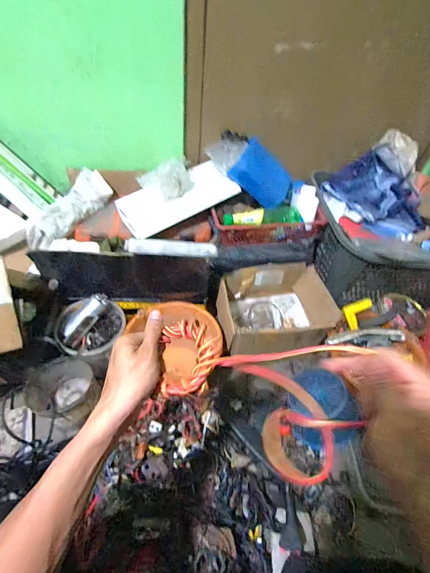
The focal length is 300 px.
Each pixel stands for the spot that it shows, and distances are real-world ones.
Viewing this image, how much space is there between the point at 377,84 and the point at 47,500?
1.166m

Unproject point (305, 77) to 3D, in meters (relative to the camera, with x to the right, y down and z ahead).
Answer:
(0.252, -0.586, 0.843)

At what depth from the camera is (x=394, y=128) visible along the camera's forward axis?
3.127ft

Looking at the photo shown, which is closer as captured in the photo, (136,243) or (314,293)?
(136,243)

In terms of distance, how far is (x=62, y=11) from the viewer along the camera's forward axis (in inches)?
27.17

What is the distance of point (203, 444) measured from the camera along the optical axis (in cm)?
72.4

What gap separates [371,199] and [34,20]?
1005 mm

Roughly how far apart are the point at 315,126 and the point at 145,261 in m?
0.664

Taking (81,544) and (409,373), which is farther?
(81,544)

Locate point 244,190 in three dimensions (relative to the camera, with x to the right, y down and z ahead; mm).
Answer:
(88, -282, 886)

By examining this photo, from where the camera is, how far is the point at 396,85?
879 millimetres

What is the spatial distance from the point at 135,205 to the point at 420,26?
2.906 ft

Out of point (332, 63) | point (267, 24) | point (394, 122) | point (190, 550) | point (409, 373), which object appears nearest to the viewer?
point (409, 373)

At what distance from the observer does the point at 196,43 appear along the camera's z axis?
73.8cm

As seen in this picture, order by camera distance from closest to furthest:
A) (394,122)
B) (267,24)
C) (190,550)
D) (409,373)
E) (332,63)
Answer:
(409,373) → (190,550) → (267,24) → (332,63) → (394,122)

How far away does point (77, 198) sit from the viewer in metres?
0.889

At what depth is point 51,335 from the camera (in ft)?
2.485

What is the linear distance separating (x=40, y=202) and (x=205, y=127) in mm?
521

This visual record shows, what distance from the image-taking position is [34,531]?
0.855 ft

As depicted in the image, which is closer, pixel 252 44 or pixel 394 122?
pixel 252 44

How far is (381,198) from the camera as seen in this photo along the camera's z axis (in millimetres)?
946

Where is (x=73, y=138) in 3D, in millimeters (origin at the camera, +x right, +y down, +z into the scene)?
(-411, -430, 879)

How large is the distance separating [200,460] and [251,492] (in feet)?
0.423
